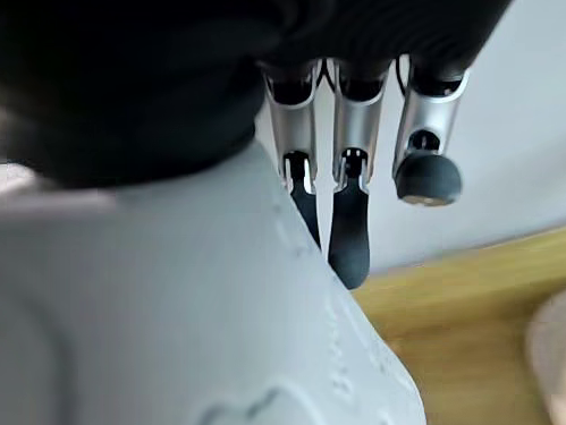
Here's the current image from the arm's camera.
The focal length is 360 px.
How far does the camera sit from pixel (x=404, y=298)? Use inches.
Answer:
About 14.3 in from the camera.
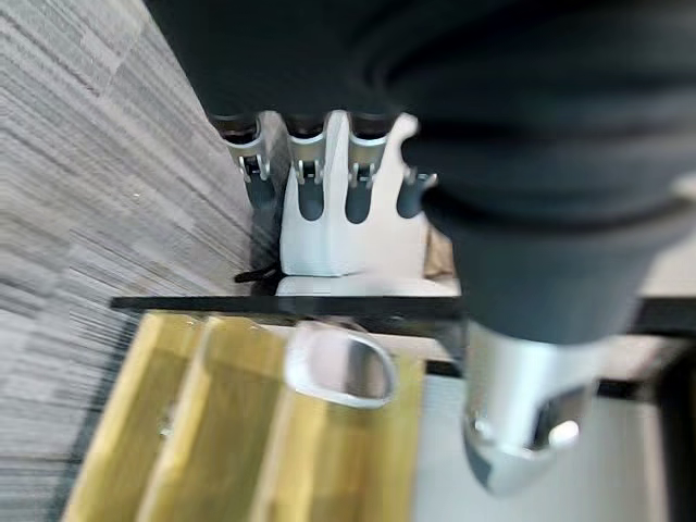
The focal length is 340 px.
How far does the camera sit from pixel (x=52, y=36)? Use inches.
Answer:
About 22.1 in from the camera.
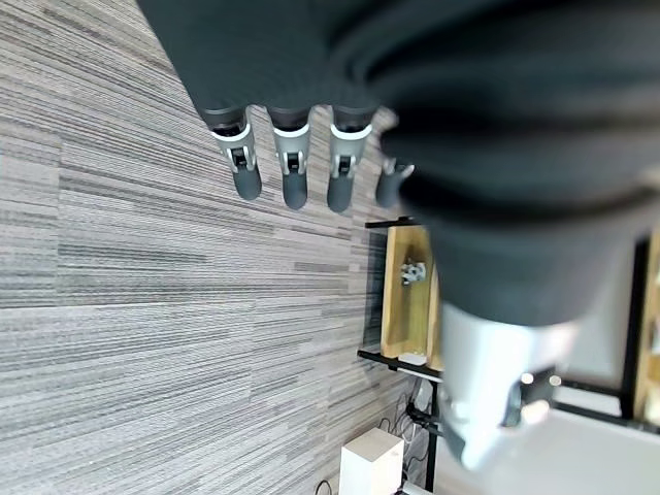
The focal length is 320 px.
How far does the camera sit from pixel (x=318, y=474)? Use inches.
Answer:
About 46.4 in from the camera.
